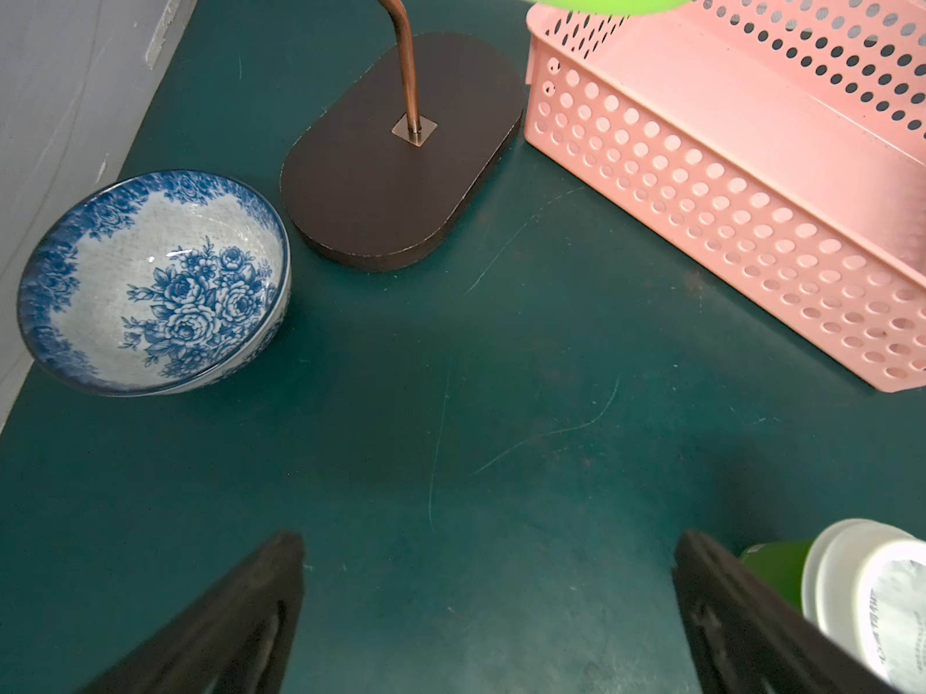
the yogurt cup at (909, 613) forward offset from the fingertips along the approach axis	2.6 cm
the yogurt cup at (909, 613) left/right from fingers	16.1 cm right
